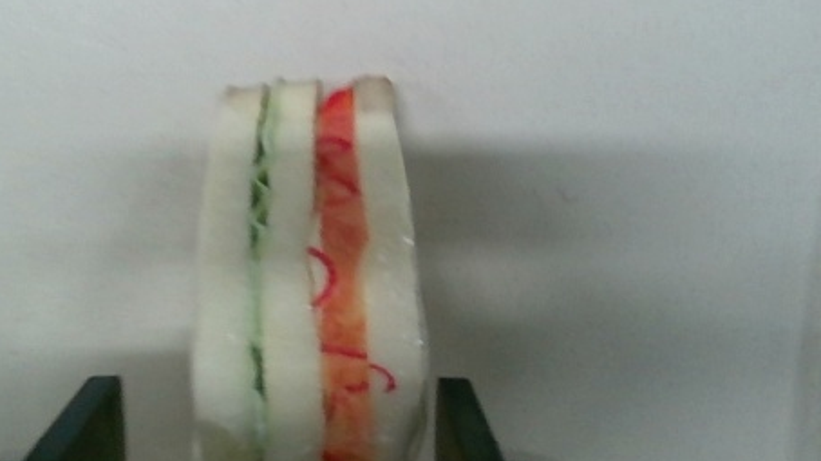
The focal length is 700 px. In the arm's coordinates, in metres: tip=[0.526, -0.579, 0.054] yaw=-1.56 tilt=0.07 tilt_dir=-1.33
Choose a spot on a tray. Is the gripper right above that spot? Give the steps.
Tray: at (630, 13)
Going straight down, the gripper lands at: (283, 400)
Gap right in the picture ≈ 0.103 m
Gap up in the picture ≈ 0.091 m
Picture right, in the arm's axes = (cos(yaw), sin(yaw)) = (cos(-1.56), sin(-1.56)) = (0.011, -1.000)
Picture up, in the arm's axes = (-sin(yaw), cos(yaw)) = (1.000, 0.011)
Move = gap right · picture right + gap up · picture up = 0.103 · (0.011, -1.000) + 0.091 · (1.000, 0.011) = (0.092, -0.102) m
New position = tip + move = (0.526, -0.579) + (0.092, -0.102) = (0.618, -0.681) m
Length of the move = √(0.092² + (-0.102)²) = 0.137 m
Lined up (within 0.02 m)? 0.137 ≥ 0.02, so no
